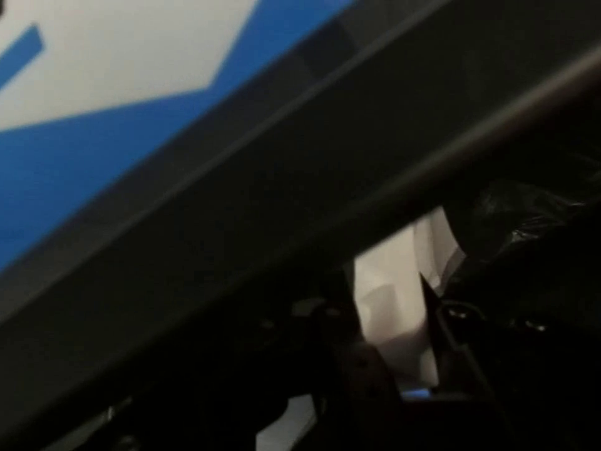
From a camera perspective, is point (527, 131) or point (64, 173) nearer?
point (527, 131)

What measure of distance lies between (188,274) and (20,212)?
3.5cm

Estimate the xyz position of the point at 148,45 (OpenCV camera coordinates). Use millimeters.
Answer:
(-24, -29, 73)

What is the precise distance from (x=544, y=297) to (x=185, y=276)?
0.401m

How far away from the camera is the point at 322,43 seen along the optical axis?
6.3 centimetres

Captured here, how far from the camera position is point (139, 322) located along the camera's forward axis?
0.221 ft

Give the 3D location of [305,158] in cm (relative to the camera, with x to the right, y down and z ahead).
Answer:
(0.1, -0.9, 6.1)

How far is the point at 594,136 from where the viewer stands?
0.398 meters

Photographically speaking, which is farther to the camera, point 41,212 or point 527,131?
point 41,212

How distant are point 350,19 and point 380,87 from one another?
0.011 meters

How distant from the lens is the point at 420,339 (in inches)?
5.12

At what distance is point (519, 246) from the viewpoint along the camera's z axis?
41.9cm

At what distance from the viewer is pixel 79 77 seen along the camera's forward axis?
77 millimetres

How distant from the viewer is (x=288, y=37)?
64 mm

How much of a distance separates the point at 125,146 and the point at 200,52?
0.019m

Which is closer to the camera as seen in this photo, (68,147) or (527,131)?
(527,131)

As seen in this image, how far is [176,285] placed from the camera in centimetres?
6.6

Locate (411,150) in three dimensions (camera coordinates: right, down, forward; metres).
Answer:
(0.014, -0.009, 0.057)

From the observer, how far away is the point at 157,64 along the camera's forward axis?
72 mm

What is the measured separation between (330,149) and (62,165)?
0.151 ft

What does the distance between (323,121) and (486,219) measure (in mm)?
407
